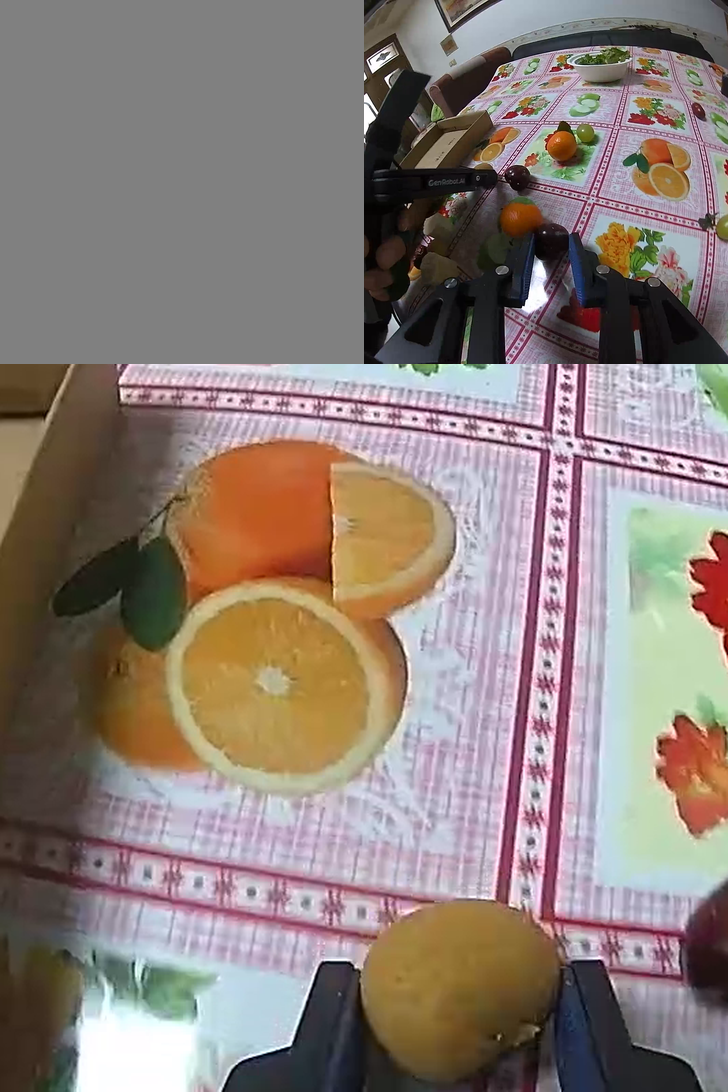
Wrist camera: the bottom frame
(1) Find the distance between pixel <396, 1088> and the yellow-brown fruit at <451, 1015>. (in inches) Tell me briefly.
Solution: The vector from pixel <396, 1088> to the yellow-brown fruit at <451, 1015> has a length of 1.1 in.
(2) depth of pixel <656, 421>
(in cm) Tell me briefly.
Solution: The distance from the camera to pixel <656, 421> is 19.8 cm.
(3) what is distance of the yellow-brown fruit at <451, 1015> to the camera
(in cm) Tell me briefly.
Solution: The yellow-brown fruit at <451, 1015> sits 10.6 cm from the camera.
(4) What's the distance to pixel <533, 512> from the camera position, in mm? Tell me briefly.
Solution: Along the camera's viewing axis, pixel <533, 512> is 182 mm out.
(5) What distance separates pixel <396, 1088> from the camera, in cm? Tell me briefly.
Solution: Pixel <396, 1088> is at a depth of 12.4 cm.
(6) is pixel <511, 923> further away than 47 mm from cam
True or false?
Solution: True
